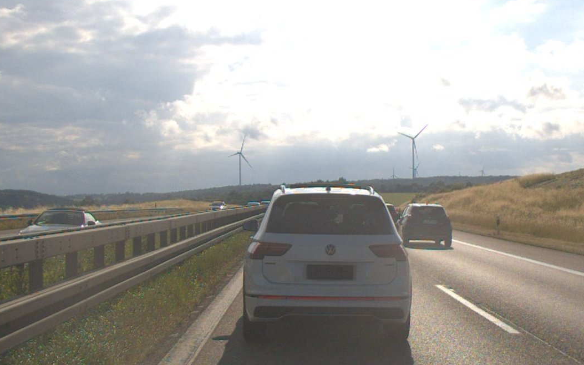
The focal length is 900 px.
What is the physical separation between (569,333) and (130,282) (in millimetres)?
5298

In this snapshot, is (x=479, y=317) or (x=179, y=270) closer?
(x=479, y=317)

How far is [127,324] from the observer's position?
907 centimetres

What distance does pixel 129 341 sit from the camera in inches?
347

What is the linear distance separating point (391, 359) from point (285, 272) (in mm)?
1326

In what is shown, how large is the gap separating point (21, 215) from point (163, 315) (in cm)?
4393

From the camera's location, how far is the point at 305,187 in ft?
36.4

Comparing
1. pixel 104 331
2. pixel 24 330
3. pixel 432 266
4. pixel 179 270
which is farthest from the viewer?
pixel 432 266

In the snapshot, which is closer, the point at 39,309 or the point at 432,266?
the point at 39,309

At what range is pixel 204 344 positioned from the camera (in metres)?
9.47

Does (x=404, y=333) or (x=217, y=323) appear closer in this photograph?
(x=404, y=333)

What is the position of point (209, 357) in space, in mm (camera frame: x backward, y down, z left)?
(-8841, 1645, 814)

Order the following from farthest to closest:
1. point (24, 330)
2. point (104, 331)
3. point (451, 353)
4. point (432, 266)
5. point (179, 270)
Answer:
point (432, 266) → point (179, 270) → point (451, 353) → point (104, 331) → point (24, 330)

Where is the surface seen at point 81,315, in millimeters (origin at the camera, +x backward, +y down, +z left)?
(-8768, 1236, 2036)

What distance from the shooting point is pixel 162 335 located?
1000cm

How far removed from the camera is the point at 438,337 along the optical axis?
10.0m

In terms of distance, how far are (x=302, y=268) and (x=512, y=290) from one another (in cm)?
777

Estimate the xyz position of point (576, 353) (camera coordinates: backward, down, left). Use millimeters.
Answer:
(-9107, 1677, -2938)

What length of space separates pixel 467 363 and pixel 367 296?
1143mm

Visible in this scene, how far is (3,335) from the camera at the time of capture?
6430 millimetres

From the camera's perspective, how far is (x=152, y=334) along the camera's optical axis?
32.1ft

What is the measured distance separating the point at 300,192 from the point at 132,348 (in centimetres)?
225

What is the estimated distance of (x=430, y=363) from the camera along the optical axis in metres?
8.46
